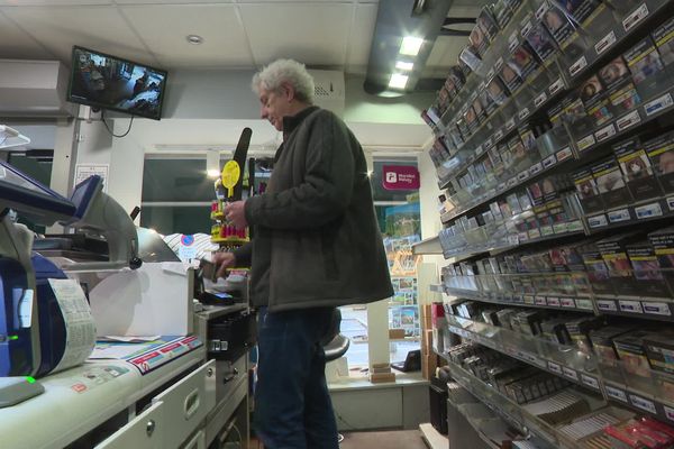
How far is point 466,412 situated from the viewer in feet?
6.81

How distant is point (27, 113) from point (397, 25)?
2881 mm

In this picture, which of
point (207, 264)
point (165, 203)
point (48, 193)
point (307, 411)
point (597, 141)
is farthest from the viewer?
point (165, 203)

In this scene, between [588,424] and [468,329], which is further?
[468,329]

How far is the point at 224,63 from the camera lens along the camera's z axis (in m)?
3.30

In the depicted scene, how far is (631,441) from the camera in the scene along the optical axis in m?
1.02

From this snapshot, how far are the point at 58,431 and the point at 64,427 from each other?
0.02 meters

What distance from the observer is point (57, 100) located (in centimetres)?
305

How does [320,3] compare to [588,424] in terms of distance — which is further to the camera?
[320,3]

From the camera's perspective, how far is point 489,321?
1921 millimetres

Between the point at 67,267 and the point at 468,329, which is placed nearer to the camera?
the point at 67,267

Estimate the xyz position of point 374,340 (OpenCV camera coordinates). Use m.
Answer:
(0.32, 0.99, 3.45)

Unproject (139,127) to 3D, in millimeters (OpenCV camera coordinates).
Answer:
(-1678, -827, 3438)

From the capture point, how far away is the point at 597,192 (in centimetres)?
117

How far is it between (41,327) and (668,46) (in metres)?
1.46

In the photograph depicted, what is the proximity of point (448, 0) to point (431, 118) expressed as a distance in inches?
26.9

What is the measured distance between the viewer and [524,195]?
5.14 ft

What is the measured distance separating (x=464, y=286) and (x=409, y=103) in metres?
1.96

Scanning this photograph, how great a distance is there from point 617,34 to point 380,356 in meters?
2.91

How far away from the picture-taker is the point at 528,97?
57.5 inches

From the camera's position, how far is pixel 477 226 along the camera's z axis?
78.1 inches

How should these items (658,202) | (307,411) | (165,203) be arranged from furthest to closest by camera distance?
(165,203) > (307,411) > (658,202)

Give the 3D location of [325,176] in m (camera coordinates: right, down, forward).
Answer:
(-0.03, -0.14, 1.19)
